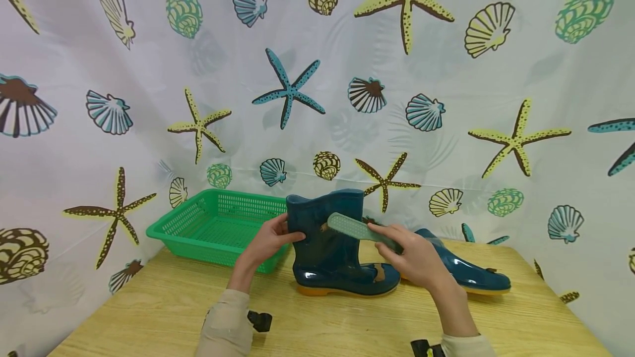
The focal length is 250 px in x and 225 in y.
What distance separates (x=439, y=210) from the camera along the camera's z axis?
74.1 cm

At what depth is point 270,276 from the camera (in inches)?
23.65

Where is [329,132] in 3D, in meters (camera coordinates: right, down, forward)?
(0.038, -0.137, 0.674)

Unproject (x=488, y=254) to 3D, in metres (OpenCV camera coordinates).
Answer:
(0.492, 0.242, 0.710)

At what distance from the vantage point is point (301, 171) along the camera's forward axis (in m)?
0.759

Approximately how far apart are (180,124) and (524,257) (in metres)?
1.011

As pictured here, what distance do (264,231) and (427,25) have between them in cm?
58.5

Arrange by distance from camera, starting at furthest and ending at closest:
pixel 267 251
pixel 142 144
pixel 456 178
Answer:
pixel 456 178 > pixel 142 144 > pixel 267 251

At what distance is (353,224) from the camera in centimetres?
46.7

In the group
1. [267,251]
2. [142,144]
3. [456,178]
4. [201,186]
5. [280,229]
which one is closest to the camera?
[267,251]

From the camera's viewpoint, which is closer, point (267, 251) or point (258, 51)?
point (267, 251)

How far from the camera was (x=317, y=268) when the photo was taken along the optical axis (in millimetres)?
539

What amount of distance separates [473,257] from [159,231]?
841mm

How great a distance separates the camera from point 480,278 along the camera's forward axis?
589 millimetres

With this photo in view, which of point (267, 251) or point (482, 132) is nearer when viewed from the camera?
point (267, 251)

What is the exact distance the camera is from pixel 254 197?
777mm

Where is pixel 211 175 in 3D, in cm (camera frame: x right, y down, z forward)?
(-33.3, -1.0, 79.1)

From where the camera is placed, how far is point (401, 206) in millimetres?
752

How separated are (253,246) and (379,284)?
0.293 metres

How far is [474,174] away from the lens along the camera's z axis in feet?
2.219

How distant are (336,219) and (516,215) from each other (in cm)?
57.4

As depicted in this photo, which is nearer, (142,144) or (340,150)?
(142,144)

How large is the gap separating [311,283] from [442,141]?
507 millimetres
